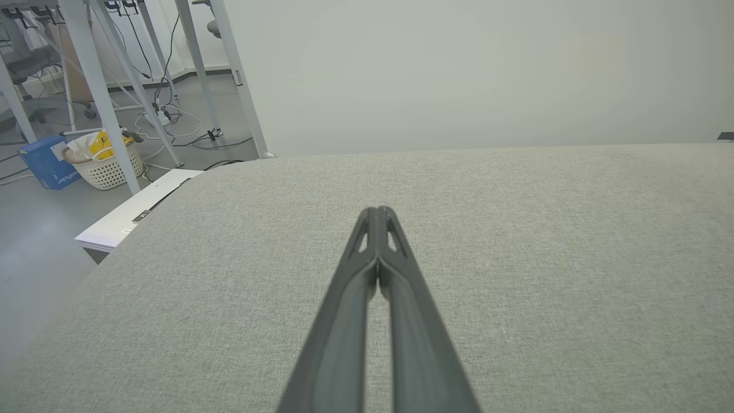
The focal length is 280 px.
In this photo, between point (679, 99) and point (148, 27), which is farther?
point (148, 27)

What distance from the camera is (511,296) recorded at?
9.21 inches

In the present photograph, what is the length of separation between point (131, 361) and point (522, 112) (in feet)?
2.53

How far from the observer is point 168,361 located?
215 mm

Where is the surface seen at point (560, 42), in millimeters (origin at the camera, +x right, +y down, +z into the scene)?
(390, -310, 552)

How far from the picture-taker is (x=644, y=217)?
0.965ft

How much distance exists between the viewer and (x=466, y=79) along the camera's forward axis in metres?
0.61

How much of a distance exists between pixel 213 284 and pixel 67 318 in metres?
0.15

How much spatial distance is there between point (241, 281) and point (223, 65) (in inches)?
119.82

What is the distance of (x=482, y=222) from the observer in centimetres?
30.4

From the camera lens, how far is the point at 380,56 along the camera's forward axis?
601mm

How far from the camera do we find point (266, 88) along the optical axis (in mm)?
668

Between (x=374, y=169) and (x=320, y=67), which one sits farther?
(x=320, y=67)

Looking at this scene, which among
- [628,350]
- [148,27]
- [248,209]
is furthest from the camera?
[148,27]

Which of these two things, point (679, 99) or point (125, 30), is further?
point (125, 30)

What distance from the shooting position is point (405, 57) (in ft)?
1.96

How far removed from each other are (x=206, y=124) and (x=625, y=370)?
207.9 cm

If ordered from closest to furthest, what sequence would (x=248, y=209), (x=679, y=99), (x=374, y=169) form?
(x=248, y=209)
(x=374, y=169)
(x=679, y=99)

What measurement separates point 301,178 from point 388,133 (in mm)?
353

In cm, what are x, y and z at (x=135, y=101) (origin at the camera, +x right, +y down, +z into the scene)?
(-186.4, -75.5, 218.0)

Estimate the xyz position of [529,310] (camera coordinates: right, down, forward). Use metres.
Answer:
(0.131, 0.093, 0.224)

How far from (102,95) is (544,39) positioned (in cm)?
123.5

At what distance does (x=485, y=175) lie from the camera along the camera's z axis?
1.251ft
